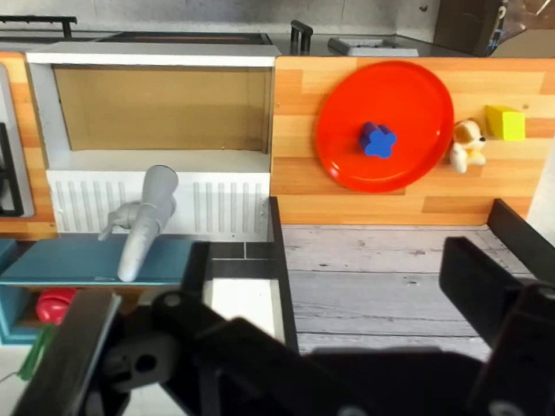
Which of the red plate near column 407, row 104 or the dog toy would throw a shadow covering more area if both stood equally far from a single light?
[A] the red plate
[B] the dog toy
[A]
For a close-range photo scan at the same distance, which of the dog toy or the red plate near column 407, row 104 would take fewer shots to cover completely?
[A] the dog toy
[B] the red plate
[A]
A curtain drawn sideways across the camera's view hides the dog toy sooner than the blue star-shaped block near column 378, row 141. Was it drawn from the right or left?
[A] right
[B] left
[A]
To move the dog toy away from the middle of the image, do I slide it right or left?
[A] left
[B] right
[B]
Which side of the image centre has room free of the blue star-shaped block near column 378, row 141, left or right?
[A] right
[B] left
[B]
